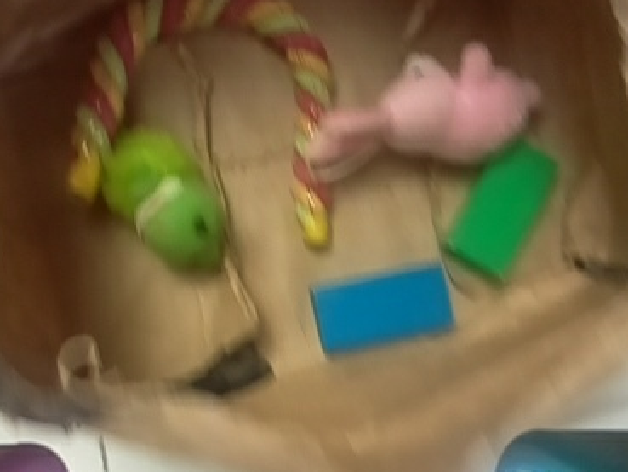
Need depth of point (331, 283) from the camera. A rough figure will do. Use a full sentence. Point (331, 283) has a depth from the camera of 28 cm.
Estimate the distance from the camera to the green animal at (162, 198). A rough figure will do. Use a full sentence. The green animal at (162, 198) appears at a camera distance of 24 cm.
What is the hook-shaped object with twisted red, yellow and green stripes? a candy cane
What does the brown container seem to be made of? cardboard or paper
Estimate how far from the lens the pink plush at (446, 111) is. A rough figure will do. Use a full sentence. The pink plush at (446, 111) has a depth from the camera of 25 cm.
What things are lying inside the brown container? a twisted candy cane, a green toy, a pink plush, a blue block, a green block
